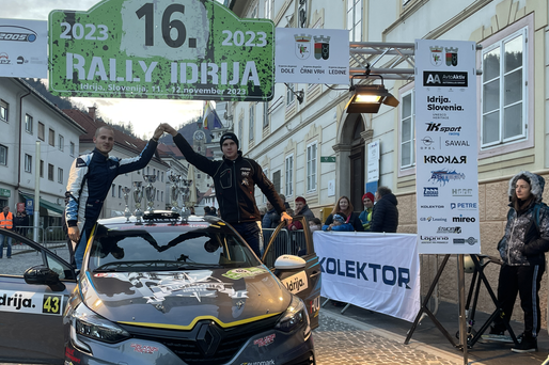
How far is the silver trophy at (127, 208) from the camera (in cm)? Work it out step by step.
Opposite edges: (126, 186), (127, 221)
Actual size ≈ 35.1 cm
Size in pixels = √((127 - 126)² + (221 - 186)²) = 35 px
Focal length ≈ 560 px
Distance = focal length · actual size / size in pixels = 560 · 35.1 / 35 = 561.6 cm
